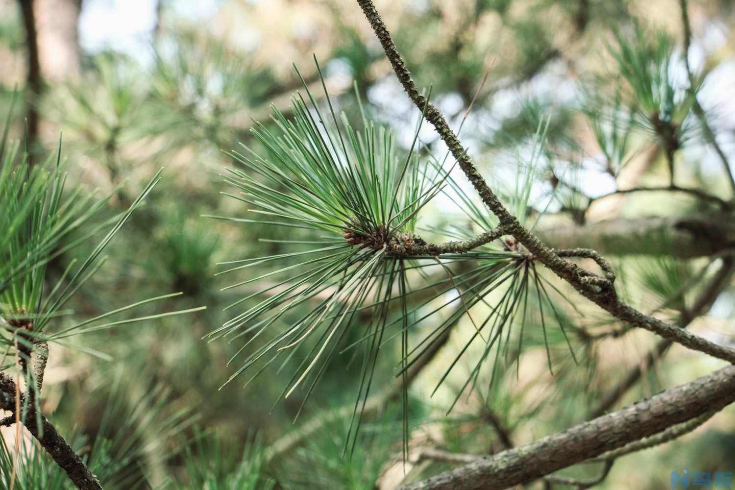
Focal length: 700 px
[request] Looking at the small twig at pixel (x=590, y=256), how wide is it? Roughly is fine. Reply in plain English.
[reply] Roughly 5 millimeters.
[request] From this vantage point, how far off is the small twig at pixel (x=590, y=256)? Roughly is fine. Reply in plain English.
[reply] That's 369 millimeters.
